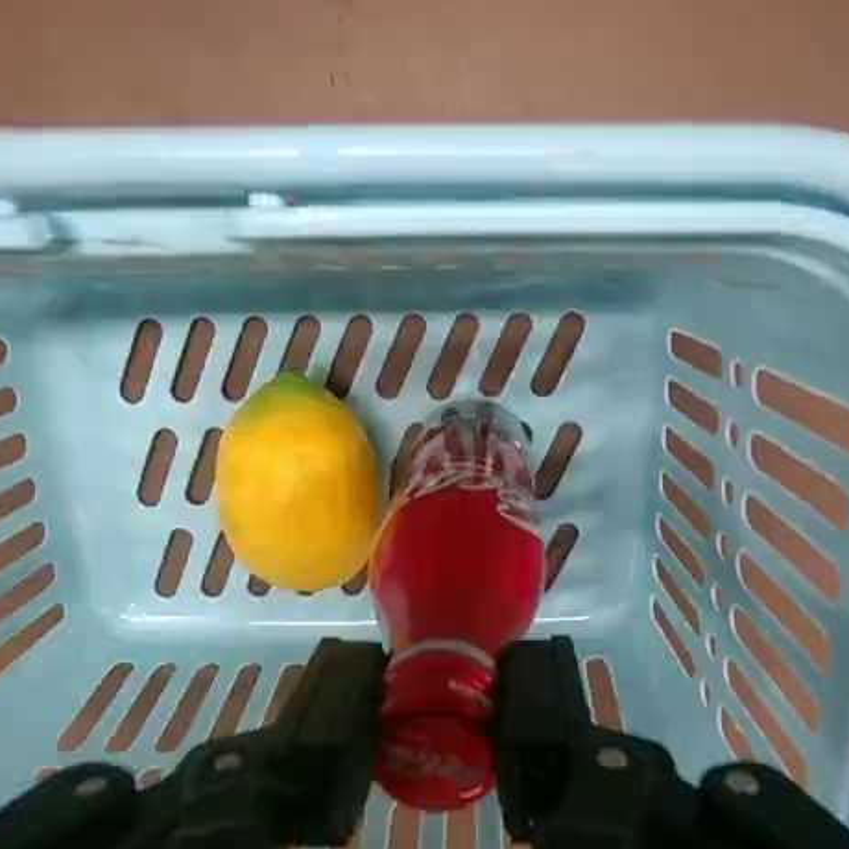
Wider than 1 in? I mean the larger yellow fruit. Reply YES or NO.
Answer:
YES
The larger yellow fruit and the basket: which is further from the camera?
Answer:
larger yellow fruit
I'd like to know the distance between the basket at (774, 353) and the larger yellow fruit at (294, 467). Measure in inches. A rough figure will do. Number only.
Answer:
6
